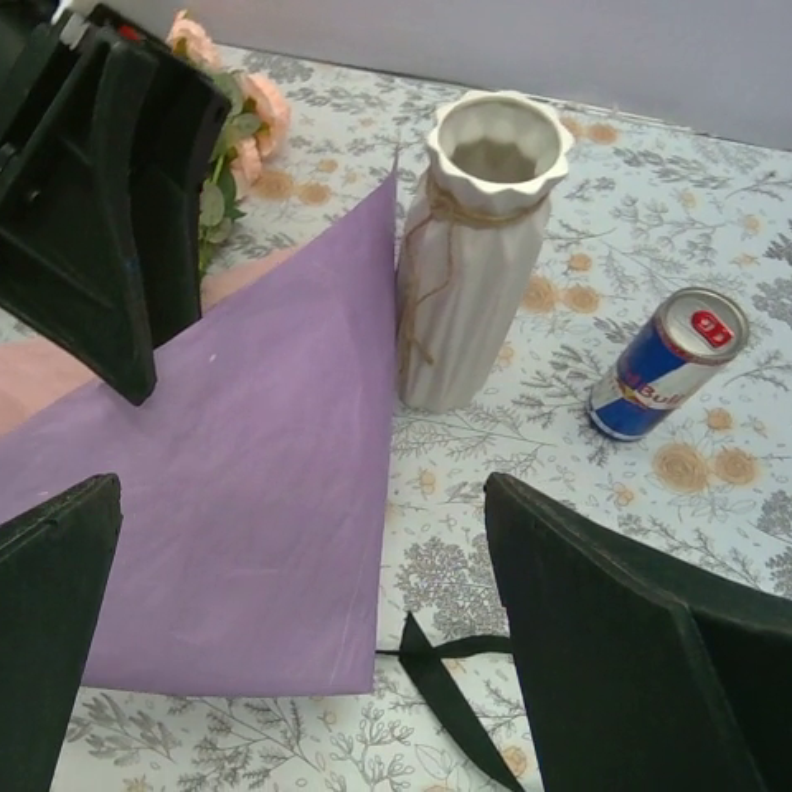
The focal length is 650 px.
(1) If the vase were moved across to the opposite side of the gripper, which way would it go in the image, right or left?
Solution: left
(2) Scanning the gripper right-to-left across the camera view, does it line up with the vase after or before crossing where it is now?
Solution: before
